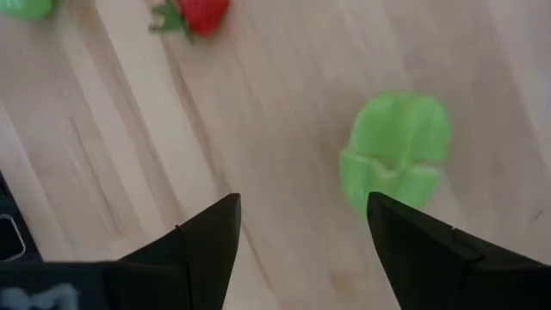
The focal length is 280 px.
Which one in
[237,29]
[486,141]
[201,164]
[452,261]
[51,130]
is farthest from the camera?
[51,130]

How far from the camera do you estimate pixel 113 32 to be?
0.216 meters

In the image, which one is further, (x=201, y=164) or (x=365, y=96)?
(x=201, y=164)

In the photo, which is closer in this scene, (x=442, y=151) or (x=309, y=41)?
(x=442, y=151)

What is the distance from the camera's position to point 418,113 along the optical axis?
130mm

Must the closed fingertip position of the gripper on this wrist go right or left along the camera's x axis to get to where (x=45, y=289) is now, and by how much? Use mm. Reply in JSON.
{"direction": "left", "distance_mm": 40}

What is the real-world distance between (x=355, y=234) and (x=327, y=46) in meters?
0.125

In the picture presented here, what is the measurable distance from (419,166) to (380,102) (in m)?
0.037

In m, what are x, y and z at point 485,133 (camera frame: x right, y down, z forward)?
(0.119, -0.013, 0.158)

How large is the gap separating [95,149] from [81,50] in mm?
82

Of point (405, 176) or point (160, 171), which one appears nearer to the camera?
point (405, 176)

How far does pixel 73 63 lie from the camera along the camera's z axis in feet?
0.758

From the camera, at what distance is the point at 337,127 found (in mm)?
180

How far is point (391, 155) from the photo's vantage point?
5.45 inches

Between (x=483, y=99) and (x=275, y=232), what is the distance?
0.507ft

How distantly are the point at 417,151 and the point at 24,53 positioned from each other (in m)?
0.324

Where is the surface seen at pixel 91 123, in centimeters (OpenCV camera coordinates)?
(-15.8, -2.8, 23.6)

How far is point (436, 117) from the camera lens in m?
0.132

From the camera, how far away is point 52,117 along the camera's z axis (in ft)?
0.812

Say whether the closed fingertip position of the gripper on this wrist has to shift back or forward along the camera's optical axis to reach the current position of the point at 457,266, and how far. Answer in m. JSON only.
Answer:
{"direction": "back", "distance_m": 0.050}

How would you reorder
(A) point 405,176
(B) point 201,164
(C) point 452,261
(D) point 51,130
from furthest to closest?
(D) point 51,130 > (B) point 201,164 > (A) point 405,176 > (C) point 452,261

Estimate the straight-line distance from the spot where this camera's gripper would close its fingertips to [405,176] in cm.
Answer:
6.1

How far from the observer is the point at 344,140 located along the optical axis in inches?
7.10

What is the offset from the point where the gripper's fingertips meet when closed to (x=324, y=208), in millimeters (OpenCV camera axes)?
(22, 17, 82)

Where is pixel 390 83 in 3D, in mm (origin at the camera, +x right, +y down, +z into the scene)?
(69, -44, 167)

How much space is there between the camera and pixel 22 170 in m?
0.269

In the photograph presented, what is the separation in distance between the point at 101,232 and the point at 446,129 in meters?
0.283
